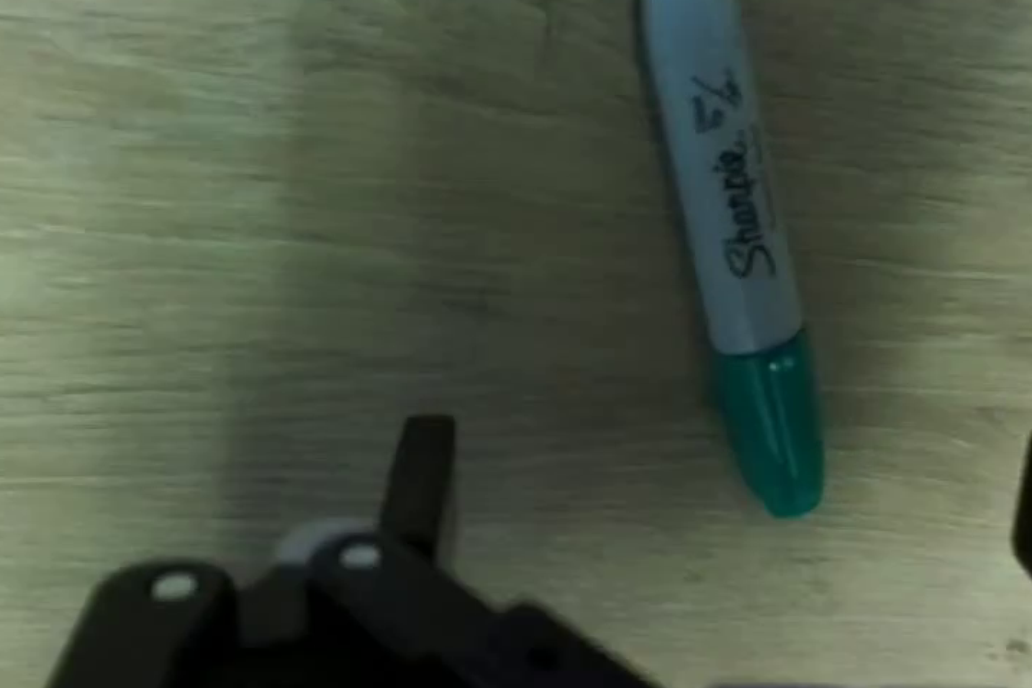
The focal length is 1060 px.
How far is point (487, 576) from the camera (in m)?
0.275
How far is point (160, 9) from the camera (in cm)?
20.1
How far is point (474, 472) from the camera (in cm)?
26.0
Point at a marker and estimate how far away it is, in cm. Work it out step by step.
Position in the image: (705, 95)
Edge pixels: (688, 241), (782, 221)
Size in the image = sqrt((782 - 688)^2 + (241 - 221)^2) = 96 px
Real size ≈ 2.1 cm
Distance from the camera = focal length * real size / size in the image = 1060 * 2.1 / 96 = 23.2 cm
